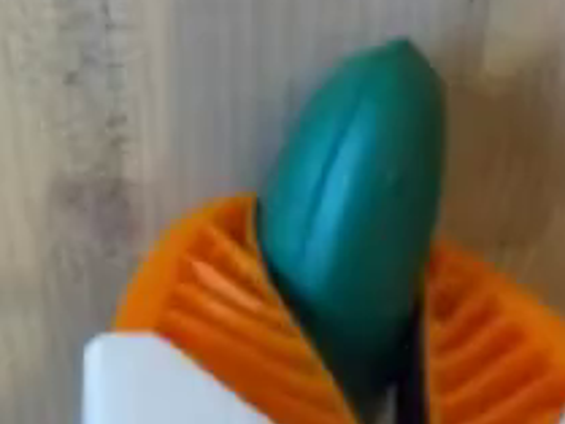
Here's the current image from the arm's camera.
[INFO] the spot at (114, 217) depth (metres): 0.19
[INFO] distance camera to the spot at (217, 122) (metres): 0.19
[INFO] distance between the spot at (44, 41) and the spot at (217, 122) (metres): 0.04
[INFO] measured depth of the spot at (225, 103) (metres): 0.19
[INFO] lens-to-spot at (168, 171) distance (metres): 0.19
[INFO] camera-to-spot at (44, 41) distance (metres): 0.18
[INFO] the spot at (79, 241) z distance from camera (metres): 0.19
